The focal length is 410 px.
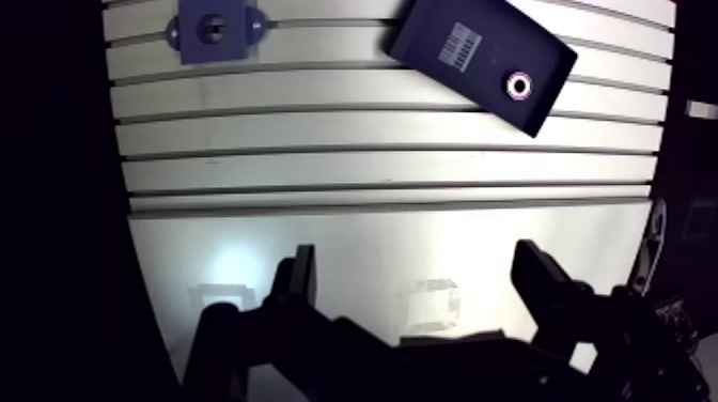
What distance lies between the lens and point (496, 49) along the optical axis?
1.450 feet

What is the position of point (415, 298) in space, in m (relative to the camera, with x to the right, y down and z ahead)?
(0.103, 0.135, 0.575)

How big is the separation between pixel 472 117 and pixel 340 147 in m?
0.17

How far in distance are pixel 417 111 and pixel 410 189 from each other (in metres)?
0.10

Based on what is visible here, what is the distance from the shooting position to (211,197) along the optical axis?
0.51m

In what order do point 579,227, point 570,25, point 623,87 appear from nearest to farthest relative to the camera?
point 570,25 → point 623,87 → point 579,227

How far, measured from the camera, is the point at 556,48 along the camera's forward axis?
1.445ft

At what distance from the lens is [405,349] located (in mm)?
100

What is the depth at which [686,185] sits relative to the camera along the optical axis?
1.46 metres

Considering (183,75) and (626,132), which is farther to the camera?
(626,132)

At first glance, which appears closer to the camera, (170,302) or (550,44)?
(550,44)

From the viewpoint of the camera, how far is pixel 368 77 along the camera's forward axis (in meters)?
0.46

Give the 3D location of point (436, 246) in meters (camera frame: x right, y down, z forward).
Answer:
(0.125, 0.056, 0.543)

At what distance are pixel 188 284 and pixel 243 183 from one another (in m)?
0.17

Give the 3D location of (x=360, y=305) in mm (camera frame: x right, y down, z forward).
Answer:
(25, 143, 577)

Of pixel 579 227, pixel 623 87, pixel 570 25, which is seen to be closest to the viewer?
pixel 570 25

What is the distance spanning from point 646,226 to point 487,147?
1.182ft

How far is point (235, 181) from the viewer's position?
49.9 centimetres

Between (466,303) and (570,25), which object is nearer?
(570,25)

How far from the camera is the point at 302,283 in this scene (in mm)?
135

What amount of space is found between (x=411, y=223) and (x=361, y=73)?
201 mm

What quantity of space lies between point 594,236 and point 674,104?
1375 millimetres

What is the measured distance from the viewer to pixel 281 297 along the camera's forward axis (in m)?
0.12
